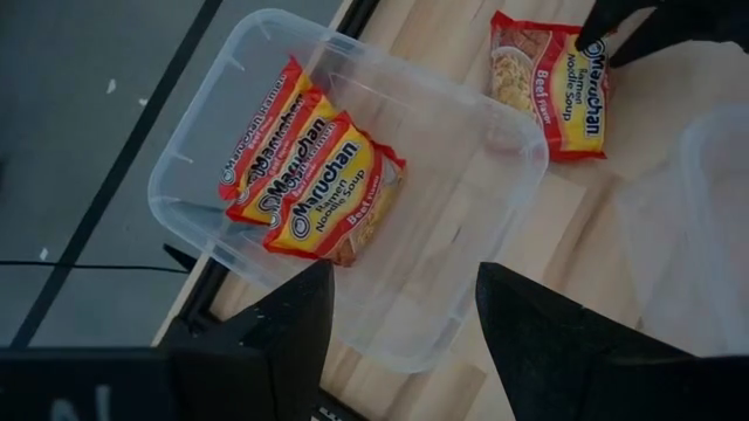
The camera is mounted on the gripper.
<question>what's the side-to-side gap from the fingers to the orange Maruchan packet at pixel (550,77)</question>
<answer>6 inches right.</answer>
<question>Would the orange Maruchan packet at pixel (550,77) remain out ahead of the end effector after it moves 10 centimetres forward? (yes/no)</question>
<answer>Yes.</answer>
